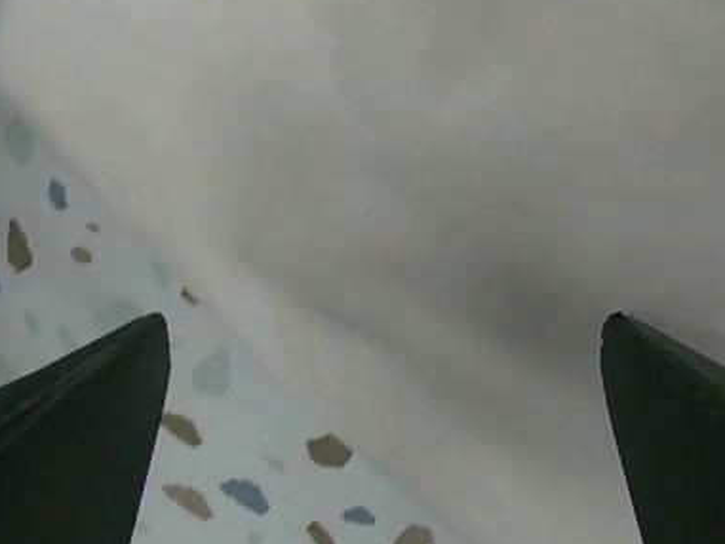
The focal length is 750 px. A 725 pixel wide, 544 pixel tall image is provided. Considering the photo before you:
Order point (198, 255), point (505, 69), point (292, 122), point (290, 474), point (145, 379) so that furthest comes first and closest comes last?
1. point (290, 474)
2. point (198, 255)
3. point (292, 122)
4. point (505, 69)
5. point (145, 379)

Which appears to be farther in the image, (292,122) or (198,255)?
(198,255)

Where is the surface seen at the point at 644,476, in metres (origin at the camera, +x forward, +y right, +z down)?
(0.124, 0.047, 0.034)

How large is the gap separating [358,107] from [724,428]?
12.0 cm

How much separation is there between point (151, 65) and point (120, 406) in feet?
0.38

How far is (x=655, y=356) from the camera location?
118 millimetres

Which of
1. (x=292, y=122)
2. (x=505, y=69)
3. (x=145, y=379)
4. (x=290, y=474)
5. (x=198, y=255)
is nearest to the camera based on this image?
(x=145, y=379)

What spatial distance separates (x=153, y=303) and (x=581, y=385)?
0.439ft

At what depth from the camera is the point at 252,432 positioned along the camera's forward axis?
245 mm

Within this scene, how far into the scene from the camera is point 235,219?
0.21m

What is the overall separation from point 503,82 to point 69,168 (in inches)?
5.50

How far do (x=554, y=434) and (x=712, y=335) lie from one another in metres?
0.05

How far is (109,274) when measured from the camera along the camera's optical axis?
244mm

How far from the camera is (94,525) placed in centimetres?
11.4

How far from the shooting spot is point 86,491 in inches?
4.38

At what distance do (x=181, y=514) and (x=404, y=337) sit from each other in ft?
0.41

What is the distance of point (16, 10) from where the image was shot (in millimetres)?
219

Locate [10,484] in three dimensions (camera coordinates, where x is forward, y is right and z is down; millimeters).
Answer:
(90, -41, 25)

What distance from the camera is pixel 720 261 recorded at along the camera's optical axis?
0.16m

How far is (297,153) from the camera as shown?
19.5 cm

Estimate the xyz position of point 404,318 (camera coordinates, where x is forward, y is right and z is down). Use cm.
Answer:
(20.3, 1.1, 1.2)

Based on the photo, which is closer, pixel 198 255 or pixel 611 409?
pixel 611 409

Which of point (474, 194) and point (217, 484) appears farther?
point (217, 484)
